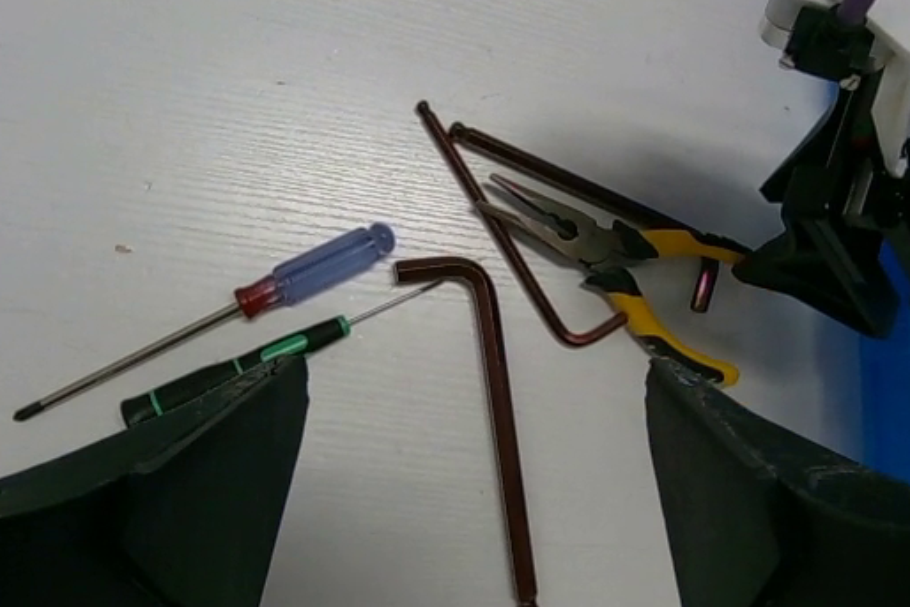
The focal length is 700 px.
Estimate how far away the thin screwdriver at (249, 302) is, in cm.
29.0
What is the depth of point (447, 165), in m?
0.341
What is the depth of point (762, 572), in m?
0.083
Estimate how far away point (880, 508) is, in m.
0.069
